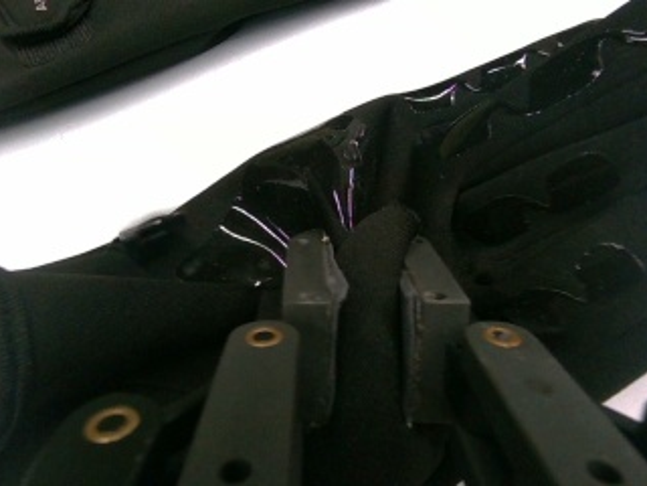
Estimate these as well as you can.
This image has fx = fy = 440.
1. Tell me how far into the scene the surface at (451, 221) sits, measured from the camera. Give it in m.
It's about 0.101 m away.
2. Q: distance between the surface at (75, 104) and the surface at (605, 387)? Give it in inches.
Around 7.0 in, point to point.
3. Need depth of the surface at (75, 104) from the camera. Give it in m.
Roughly 0.155 m.
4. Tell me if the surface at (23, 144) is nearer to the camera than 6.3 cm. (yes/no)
no
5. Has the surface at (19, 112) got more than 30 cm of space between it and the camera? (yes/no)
no
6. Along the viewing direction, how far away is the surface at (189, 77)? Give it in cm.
Estimated at 15.9 cm.
